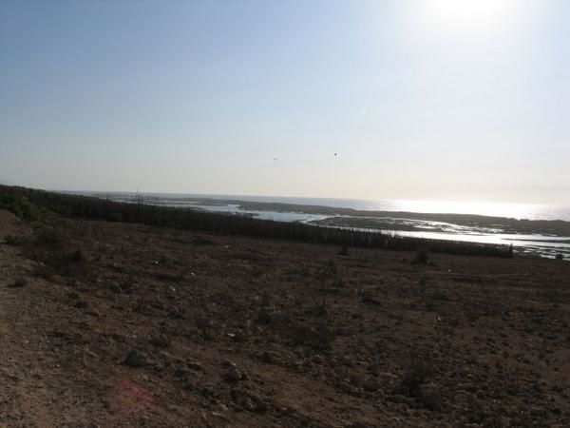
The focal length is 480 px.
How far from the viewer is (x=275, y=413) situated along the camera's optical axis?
16.3 feet

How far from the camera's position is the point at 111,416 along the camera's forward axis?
412 cm

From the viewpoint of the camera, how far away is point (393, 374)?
680 centimetres

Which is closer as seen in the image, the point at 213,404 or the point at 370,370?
the point at 213,404

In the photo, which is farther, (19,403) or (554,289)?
(554,289)

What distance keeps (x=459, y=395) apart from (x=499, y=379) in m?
1.11

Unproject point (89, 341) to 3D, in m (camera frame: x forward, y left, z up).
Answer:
(5.92, 2.39, -1.56)

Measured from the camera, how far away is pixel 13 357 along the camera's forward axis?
5.06 metres

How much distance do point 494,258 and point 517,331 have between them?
1017 inches

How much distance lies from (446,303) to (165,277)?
7.39 meters

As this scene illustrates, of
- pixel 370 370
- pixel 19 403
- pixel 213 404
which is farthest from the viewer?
pixel 370 370

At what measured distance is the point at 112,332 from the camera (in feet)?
21.6

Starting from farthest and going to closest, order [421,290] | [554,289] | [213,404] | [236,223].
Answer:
1. [236,223]
2. [554,289]
3. [421,290]
4. [213,404]

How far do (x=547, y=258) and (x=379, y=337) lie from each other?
3234 cm

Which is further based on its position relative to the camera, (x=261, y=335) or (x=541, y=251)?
(x=541, y=251)

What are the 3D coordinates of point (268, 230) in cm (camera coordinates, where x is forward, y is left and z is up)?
(3741, 128, -128)

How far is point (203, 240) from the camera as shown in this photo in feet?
84.4

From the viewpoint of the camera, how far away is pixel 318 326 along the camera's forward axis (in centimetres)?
898

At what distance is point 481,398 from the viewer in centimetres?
613

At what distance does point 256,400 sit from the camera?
5.14m

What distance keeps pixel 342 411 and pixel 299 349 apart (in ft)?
7.23

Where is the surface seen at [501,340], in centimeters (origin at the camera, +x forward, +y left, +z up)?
(927, -413, -243)

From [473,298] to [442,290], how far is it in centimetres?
128
